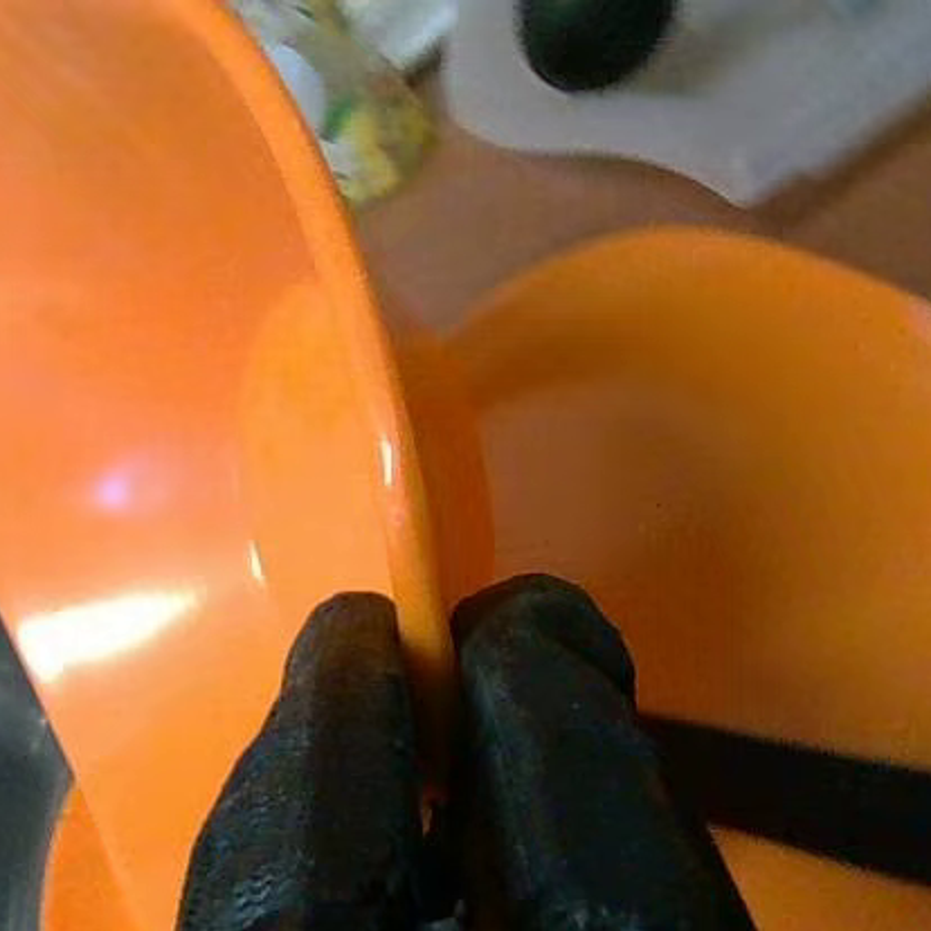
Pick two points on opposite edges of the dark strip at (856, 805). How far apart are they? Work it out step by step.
True size ≈ 1.6 cm
Edges: (845, 864), (865, 757)
Size in pixels = √((865 - 845)² + (864 - 757)²) = 109 px
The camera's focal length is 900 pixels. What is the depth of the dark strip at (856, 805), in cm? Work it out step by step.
Depth = focal length × true size / size in pixels = 900 × 1.6 / 109 = 13.2 cm
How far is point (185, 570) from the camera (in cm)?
23.2
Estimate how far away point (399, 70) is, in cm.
43.5
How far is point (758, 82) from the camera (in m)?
0.236
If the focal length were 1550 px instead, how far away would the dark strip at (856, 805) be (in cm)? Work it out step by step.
Depth = focal length × true size / size in pixels = 1550 × 1.6 / 109 = 22.8 cm
